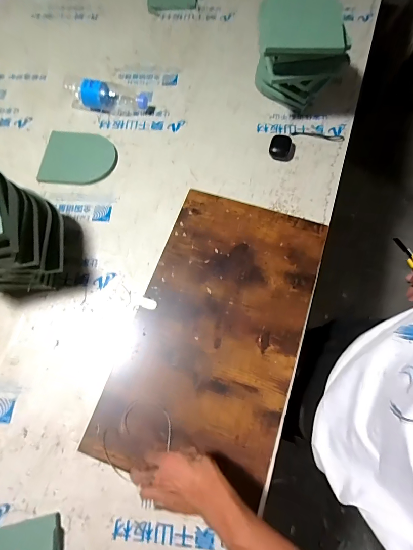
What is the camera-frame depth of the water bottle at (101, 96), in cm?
81.5
